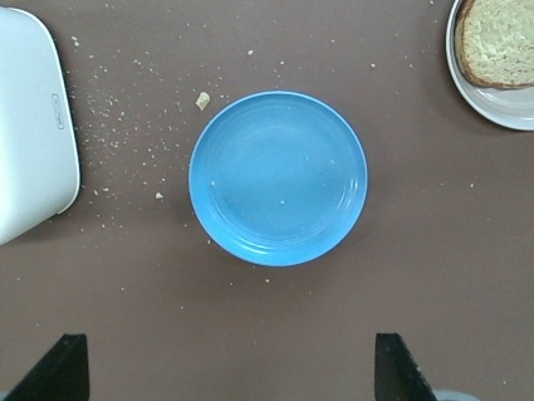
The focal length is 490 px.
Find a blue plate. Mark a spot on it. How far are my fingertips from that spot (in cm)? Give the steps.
Where the fingertips would meet: pixel (233, 344), depth ≈ 16.4 cm
Blue plate: pixel (278, 164), depth ≈ 55.5 cm
Ahead = object depth - fingertip depth = 55.5 - 16.4 = 39.1 cm
Right of the fingertips ≈ 2.6 cm
Down from the fingertips ≈ -5.8 cm
Total distance = √(ahead² + right² + down²) = √(39.1² + 2.6² + (-5.8)²) = 39.6 cm
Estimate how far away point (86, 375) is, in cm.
14.7
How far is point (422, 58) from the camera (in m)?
0.54
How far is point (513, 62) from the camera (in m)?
0.52
